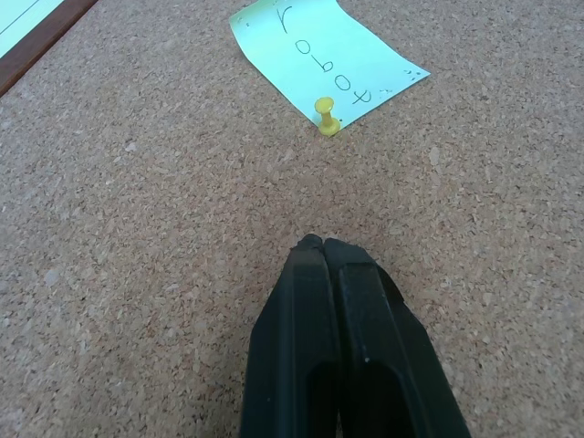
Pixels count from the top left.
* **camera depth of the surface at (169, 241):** 11.4 centimetres.
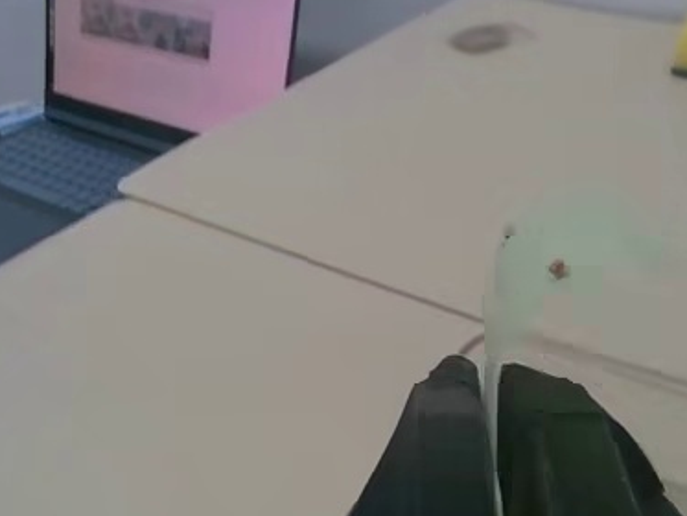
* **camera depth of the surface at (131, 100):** 77.7 centimetres.
